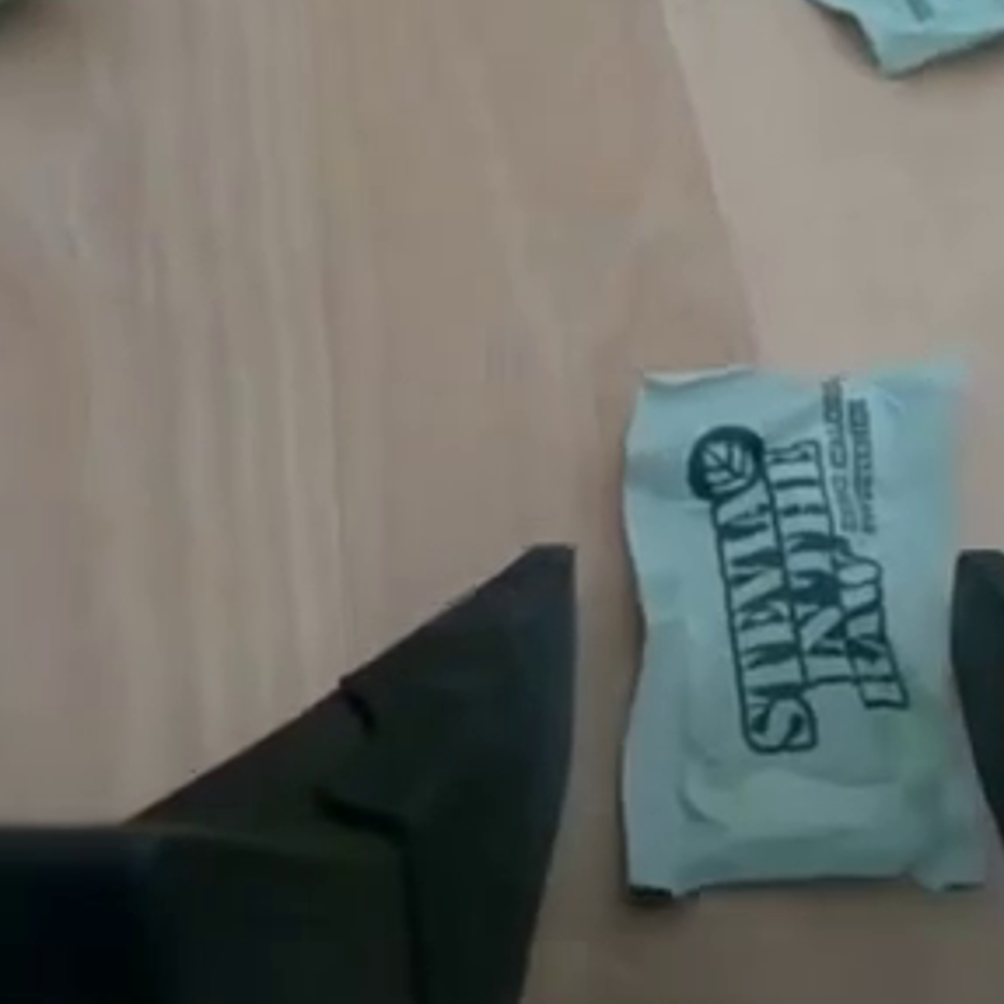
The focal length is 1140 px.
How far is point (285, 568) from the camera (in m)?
0.105
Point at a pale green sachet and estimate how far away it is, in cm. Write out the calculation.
Pixel: (795, 767)
Edges: (791, 380), (804, 877)
Size in pixels = √((804 − 791)² + (877 − 380)²) = 497 px
True size ≈ 4.9 cm
Distance = focal length × true size ÷ size in pixels = 1140 × 4.9 ÷ 497 = 11.2 cm
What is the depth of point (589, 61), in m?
0.147
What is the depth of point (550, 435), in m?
0.119
